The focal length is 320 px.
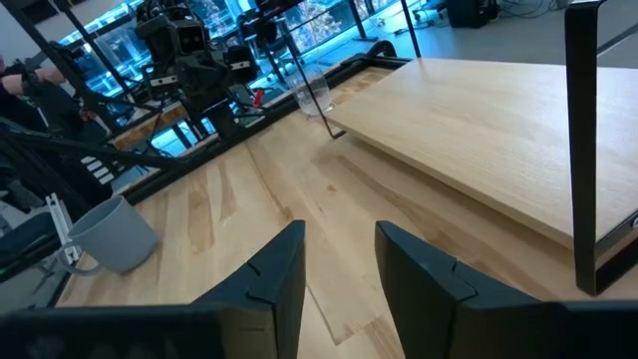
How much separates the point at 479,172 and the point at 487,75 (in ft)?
0.62

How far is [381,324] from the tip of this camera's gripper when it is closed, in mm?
173

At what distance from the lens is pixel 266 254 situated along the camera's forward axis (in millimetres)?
77

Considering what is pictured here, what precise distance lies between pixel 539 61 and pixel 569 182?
2417 millimetres

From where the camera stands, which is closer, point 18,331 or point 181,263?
point 18,331

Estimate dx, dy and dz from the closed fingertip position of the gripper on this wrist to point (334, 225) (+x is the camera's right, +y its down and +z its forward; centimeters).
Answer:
(0.7, 3.4, 25.9)

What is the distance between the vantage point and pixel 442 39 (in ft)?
10.80

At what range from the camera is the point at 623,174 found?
0.21 m

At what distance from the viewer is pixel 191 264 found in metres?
0.43

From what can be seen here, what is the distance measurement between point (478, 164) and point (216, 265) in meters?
0.32

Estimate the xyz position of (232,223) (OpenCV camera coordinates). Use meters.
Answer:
(-0.124, 0.064, 0.470)

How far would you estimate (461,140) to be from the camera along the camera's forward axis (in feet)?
1.04

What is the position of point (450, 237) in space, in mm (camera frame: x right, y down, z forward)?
(116, 52, 287)

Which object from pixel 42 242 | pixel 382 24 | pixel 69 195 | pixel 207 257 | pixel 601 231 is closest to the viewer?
pixel 601 231

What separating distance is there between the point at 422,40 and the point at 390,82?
3.46m

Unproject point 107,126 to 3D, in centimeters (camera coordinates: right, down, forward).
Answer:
(-111.6, -28.0, 170.3)

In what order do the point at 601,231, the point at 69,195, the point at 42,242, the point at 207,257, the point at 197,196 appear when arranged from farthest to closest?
the point at 42,242
the point at 69,195
the point at 197,196
the point at 207,257
the point at 601,231

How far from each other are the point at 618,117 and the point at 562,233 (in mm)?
129

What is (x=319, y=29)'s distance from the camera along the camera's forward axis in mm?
4177

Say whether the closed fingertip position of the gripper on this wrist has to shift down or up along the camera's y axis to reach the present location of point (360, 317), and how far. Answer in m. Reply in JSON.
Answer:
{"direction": "down", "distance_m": 0.094}

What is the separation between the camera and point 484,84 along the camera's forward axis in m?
0.38

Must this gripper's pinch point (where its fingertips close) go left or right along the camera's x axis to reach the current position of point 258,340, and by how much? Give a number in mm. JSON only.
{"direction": "left", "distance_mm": 18}

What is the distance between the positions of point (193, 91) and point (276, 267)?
0.52 m

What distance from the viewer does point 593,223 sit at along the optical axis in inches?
6.75

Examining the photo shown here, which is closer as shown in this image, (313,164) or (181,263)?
(181,263)

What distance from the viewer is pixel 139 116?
168.8 centimetres

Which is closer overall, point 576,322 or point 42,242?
point 576,322
